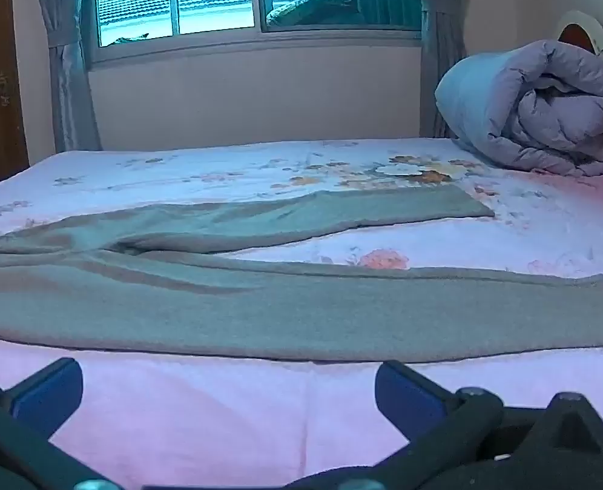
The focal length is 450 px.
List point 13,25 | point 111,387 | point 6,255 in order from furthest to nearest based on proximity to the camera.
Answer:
point 13,25 → point 6,255 → point 111,387

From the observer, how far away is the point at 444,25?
175.7cm

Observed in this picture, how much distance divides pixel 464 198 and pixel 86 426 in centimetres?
71.1

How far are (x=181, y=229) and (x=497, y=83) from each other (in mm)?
810

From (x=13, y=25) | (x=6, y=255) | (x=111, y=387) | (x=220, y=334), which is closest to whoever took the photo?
(x=111, y=387)

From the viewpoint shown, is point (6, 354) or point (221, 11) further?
point (221, 11)

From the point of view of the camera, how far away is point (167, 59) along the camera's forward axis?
6.087 ft

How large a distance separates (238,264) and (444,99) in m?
1.14

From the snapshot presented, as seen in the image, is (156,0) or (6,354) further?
(156,0)

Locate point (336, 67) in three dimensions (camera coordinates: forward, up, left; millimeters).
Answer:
(1897, 786, -172)

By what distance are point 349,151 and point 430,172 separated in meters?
0.36

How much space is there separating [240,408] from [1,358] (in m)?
0.24

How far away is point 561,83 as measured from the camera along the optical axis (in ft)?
3.16

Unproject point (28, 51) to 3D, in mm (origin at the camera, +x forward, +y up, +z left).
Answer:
(1763, 980, 1300)

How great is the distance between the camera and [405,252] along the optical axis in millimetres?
562

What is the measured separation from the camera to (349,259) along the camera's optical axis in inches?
21.50

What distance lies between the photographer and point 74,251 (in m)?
0.56

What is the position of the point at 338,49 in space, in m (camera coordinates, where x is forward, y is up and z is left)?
(1.877, 0.869, -0.184)

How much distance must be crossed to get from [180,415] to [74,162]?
4.388 feet

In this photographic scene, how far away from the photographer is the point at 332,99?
6.335 feet

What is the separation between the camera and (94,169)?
4.276 ft

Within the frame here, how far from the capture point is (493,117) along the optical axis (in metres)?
0.99

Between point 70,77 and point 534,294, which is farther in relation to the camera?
point 70,77
